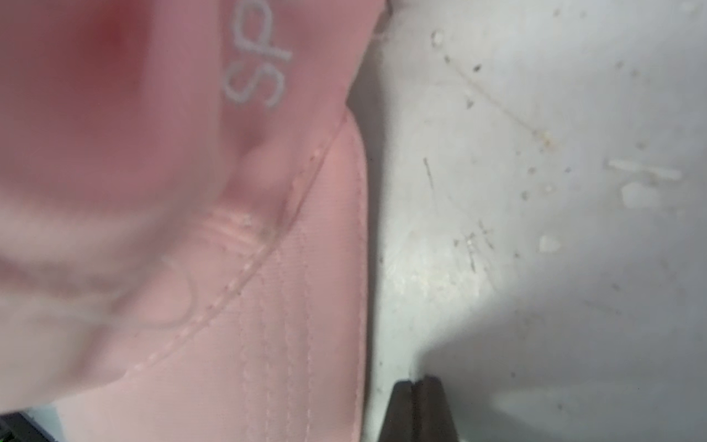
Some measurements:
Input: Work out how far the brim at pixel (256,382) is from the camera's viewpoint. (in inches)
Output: 4.1
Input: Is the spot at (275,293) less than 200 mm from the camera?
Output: Yes
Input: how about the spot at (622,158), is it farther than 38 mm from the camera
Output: Yes
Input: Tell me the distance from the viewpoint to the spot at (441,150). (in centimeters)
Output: 8.0
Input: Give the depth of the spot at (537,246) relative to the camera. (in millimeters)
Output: 73
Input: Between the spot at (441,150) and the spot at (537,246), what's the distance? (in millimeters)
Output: 28
